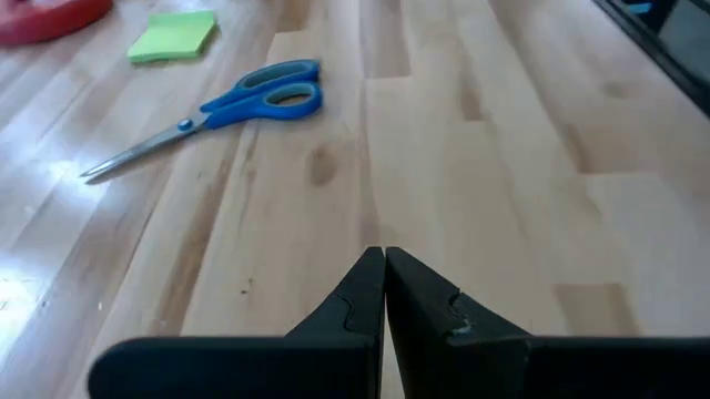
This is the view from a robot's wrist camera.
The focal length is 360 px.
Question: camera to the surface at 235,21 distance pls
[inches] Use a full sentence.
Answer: Along the camera's viewing axis, the surface at 235,21 is 15.8 inches out.

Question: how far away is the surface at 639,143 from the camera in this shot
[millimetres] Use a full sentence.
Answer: From the lens, the surface at 639,143 is about 222 millimetres away.

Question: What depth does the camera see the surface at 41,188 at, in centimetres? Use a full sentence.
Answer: The estimated depth of the surface at 41,188 from the camera is 25.6 centimetres.

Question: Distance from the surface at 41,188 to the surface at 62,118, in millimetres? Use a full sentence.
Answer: Measured in 3D, the distance from the surface at 62,118 to the surface at 41,188 is 93 millimetres.

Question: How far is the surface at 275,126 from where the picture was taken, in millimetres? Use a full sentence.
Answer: The surface at 275,126 sits 272 millimetres from the camera.

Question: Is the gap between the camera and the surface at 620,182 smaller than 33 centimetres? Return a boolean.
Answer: True

